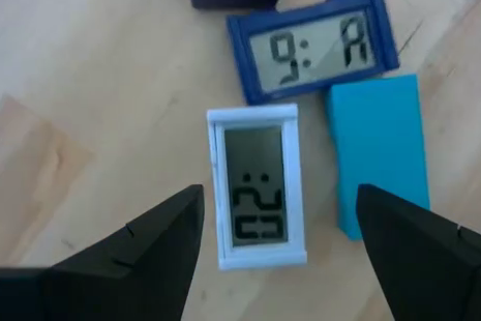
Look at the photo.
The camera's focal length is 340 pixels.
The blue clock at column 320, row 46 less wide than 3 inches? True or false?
true

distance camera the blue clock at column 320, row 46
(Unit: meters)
About 0.130 meters from the camera.

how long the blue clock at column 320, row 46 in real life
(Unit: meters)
I'd say 0.061 meters.

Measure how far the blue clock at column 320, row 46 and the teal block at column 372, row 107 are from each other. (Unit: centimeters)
Roughly 3.1 centimeters in a straight line.

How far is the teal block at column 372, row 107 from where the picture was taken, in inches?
Roughly 5.1 inches from the viewpoint.

